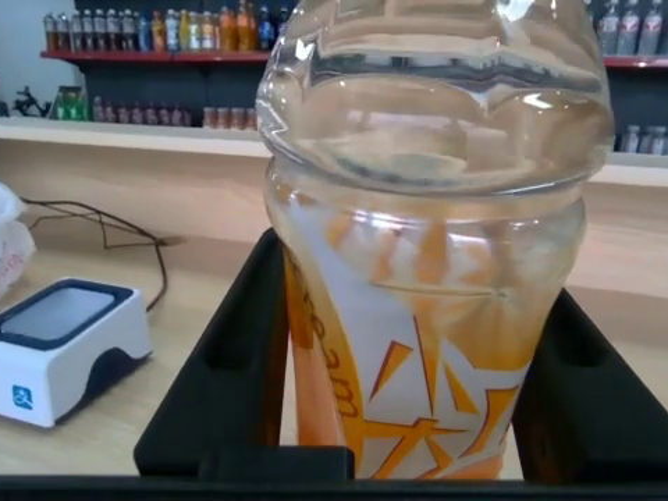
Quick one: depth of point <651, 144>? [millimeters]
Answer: 1618 millimeters
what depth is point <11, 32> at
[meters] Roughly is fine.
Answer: 2.09 meters
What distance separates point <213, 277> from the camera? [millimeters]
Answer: 612 millimeters
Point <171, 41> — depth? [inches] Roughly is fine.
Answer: 75 inches
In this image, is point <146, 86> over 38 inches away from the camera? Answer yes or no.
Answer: Yes
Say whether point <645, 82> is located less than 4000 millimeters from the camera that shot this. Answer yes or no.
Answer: Yes
